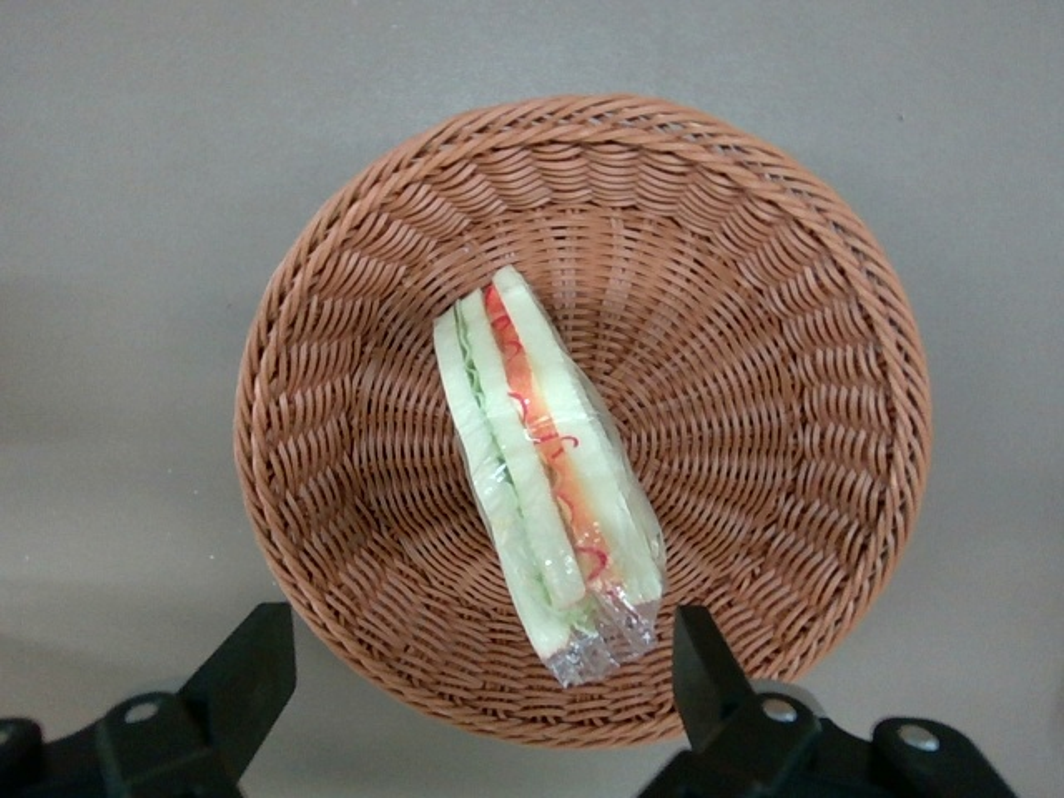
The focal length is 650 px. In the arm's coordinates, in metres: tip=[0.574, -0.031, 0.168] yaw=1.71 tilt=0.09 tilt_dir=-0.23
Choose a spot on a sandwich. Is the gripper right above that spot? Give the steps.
Sandwich: at (541, 474)
Where the gripper would land: (506, 512)
Gap right in the picture ~ 0.012 m
Gap up in the picture ~ 0.012 m
Picture right, in the arm's axes = (cos(yaw), sin(yaw)) = (cos(1.71), sin(1.71)) = (-0.139, 0.990)
Picture up, in the arm's axes = (-sin(yaw), cos(yaw)) = (-0.990, -0.139)
Move = gap right * picture right + gap up * picture up = 0.012 * (-0.139, 0.990) + 0.012 * (-0.990, -0.139) = (-0.014, 0.010) m
New position = tip + move = (0.574, -0.031) + (-0.014, 0.010) = (0.560, -0.021) m
Length of the move = sqrt((-0.014)**2 + 0.010**2) = 0.017 m
Lined up (within 0.02 m)? 0.017 < 0.02, so yes
